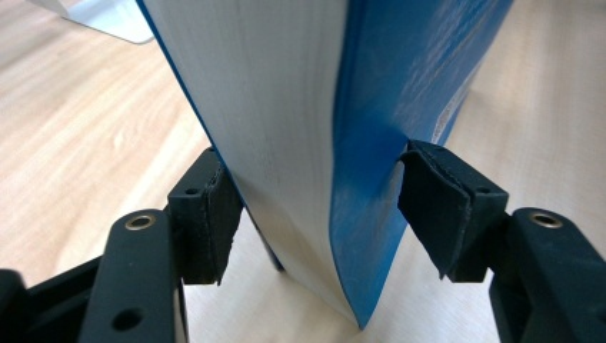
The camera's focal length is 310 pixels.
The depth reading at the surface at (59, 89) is 10 inches.
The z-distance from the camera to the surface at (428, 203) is 3 inches.
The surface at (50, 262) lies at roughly 6 inches from the camera.
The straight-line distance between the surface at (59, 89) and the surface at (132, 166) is 5 inches.
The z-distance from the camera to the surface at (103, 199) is 7 inches.
